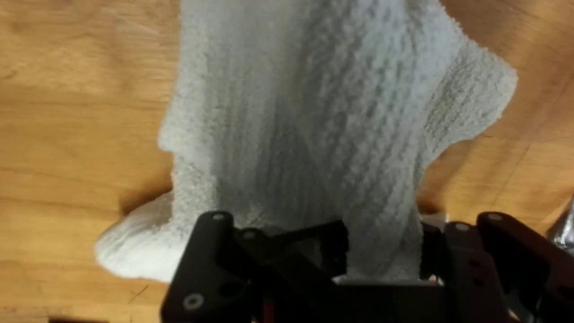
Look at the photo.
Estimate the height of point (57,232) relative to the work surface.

around 0 cm

